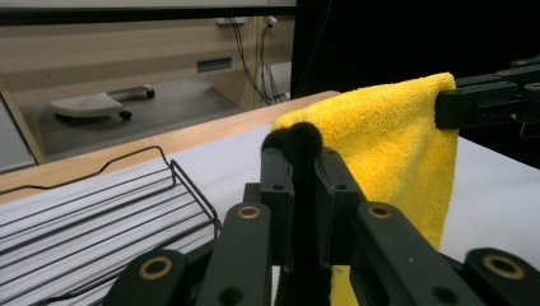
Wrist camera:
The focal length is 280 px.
- What depth would a depth sensor at the camera report for the point at x=333, y=12, in centimeters? Answer in JSON.
- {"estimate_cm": 138.3}
- What's the camera's distance to the point at x=162, y=165, in centimeters? Answer in JSON.
- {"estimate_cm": 39.2}
- Which is the far one, the point at x=282, y=46 or the point at x=203, y=163? Answer in JSON.
- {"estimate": "point at x=282, y=46"}
- How far would I have to move to get from the point at x=254, y=109 to the point at x=162, y=165 in a straight line, in centimeters? Answer in JSON.
- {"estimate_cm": 145.7}
- Give the depth of the point at x=381, y=139 relative to the camera. Measure in centimeters. Answer in JSON.
- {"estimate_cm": 14.1}
- closer to camera: the point at x=254, y=109 or the point at x=83, y=157? Answer in JSON.
- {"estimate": "point at x=83, y=157"}
